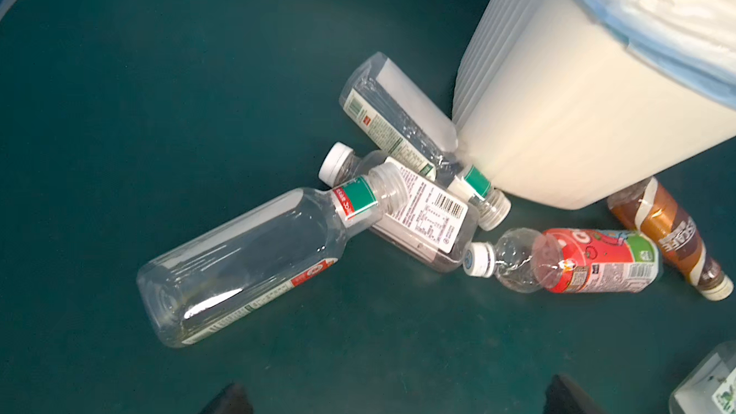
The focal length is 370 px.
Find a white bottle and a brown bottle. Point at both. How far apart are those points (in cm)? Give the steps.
White bottle: pixel (219, 276), depth ≈ 24.9 cm
Brown bottle: pixel (641, 205), depth ≈ 41.1 cm
Difference across the image ≈ 39.6 cm
Depth difference = 41.1 − 24.9 = 16.2 cm
Straight-line distance = √(difference across the image² + depth difference²) = √(39.6² + 16.2²) = 42.8 cm
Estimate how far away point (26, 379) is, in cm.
25.3
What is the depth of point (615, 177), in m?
0.367
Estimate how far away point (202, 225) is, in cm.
32.4
